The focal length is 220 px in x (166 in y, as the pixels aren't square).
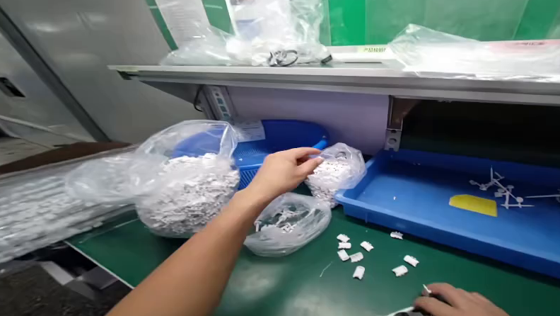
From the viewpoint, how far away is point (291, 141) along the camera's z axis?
0.776m

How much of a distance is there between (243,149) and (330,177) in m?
0.417

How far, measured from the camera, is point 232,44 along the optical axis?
572mm

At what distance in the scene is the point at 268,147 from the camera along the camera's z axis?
32.99 inches

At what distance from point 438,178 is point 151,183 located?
2.077 feet

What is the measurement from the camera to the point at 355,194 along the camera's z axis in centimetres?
52.2

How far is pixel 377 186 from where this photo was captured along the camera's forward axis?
550 mm

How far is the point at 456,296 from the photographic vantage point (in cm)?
23.9

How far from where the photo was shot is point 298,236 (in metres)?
0.433

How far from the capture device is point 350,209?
1.520ft

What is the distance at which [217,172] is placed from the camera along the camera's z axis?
490mm

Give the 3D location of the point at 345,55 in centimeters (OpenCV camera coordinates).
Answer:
(15.8, -33.6, 52.7)

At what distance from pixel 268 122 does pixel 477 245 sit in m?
0.751

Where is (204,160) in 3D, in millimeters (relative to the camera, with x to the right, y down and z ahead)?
(-141, 7, 516)

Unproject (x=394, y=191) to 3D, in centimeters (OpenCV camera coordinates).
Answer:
(28.7, 11.4, 52.4)

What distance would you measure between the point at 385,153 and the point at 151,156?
57.5 cm
